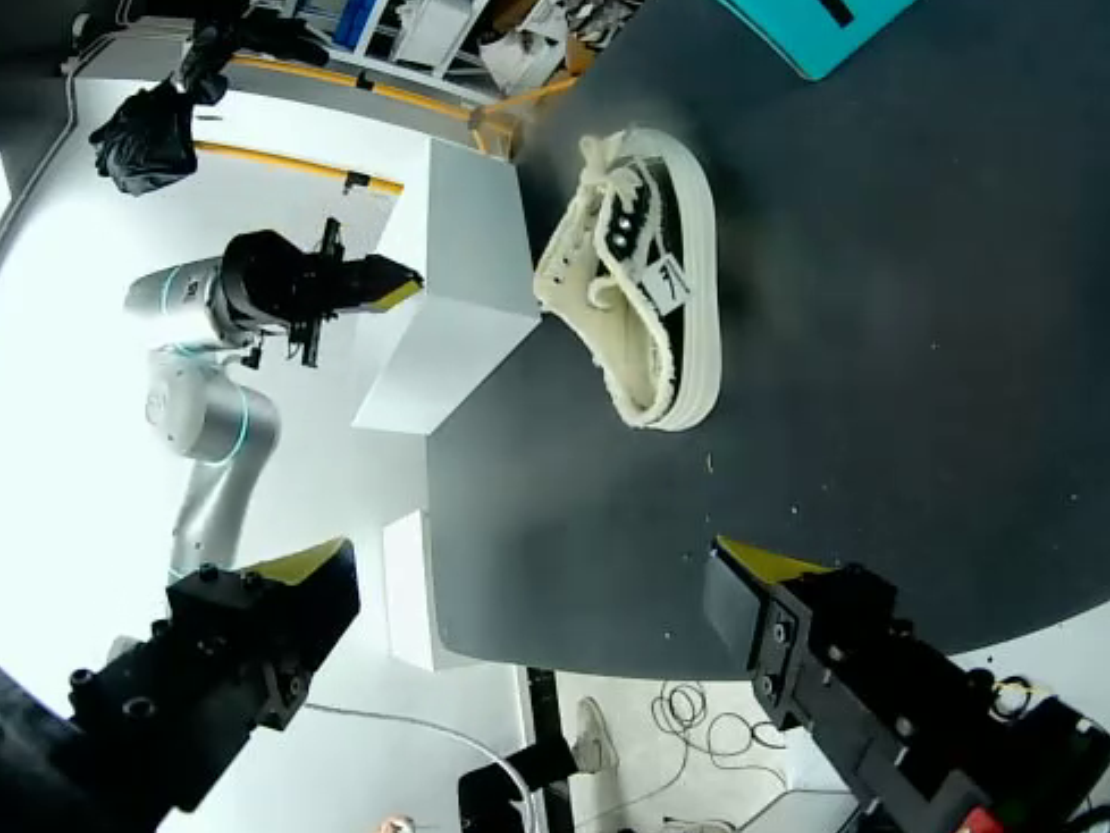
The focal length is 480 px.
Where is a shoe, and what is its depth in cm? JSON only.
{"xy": [634, 284], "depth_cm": 29.5}
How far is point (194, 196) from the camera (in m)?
1.47
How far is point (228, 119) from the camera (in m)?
1.55
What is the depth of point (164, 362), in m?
0.40
